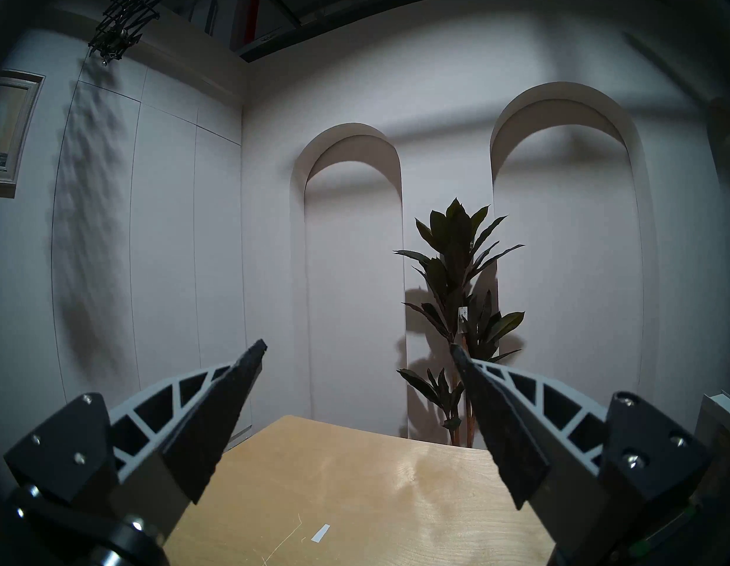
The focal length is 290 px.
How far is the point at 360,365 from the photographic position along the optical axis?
192.6 centimetres

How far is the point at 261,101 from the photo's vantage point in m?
1.994

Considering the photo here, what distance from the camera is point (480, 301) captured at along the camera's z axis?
4.772 feet

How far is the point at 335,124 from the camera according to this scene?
5.836 ft

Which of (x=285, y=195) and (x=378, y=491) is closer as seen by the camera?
(x=378, y=491)

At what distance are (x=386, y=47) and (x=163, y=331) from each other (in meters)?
2.193

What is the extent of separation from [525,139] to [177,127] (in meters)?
2.073

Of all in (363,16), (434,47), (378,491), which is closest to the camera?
(378,491)

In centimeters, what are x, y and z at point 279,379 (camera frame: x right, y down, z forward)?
(-60.6, 68.6, 198.4)

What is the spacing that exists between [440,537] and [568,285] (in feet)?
4.881

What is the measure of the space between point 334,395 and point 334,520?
160.3 centimetres

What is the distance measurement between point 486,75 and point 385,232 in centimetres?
107.4

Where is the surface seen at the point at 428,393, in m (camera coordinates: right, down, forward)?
(0.303, 0.528, 1.342)

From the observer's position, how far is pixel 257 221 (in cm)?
200.9

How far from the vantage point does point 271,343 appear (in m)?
1.997

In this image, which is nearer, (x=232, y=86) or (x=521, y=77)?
(x=521, y=77)

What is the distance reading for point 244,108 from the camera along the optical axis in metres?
2.049

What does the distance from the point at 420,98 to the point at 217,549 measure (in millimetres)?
2010

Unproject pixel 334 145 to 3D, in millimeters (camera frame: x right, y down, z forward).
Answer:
(-218, -988, 1991)

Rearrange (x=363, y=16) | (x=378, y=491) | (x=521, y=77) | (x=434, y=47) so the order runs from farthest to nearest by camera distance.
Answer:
(x=363, y=16)
(x=434, y=47)
(x=521, y=77)
(x=378, y=491)

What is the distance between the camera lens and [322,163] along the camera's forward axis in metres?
2.035

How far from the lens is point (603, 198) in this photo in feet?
4.472

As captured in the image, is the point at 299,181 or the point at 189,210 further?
the point at 299,181
